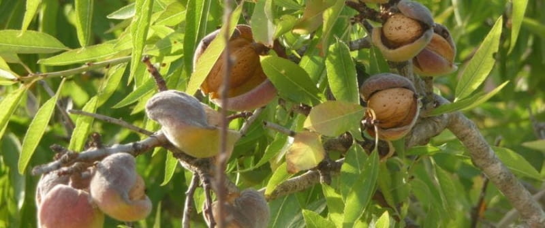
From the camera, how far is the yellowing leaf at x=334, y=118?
About 77.6 centimeters from the camera.
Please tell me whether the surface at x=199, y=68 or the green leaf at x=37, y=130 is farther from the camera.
The green leaf at x=37, y=130 is the farther one.
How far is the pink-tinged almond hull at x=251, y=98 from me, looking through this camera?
77.2 centimeters or so.
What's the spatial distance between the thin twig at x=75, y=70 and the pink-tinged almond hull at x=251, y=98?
Just about 13.3 centimeters.
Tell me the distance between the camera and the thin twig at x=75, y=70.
The camera is 85.7 centimeters from the thin twig at x=75, y=70.
